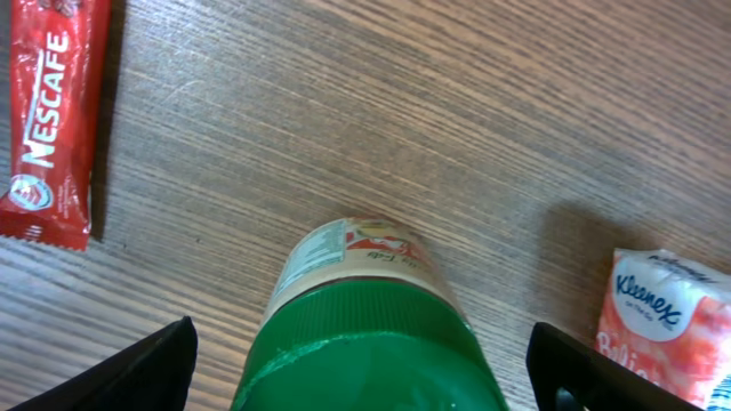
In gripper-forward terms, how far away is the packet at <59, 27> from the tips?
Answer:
0.064 m
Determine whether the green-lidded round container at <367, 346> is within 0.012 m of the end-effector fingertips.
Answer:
no
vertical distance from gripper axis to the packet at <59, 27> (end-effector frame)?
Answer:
0.074 m up
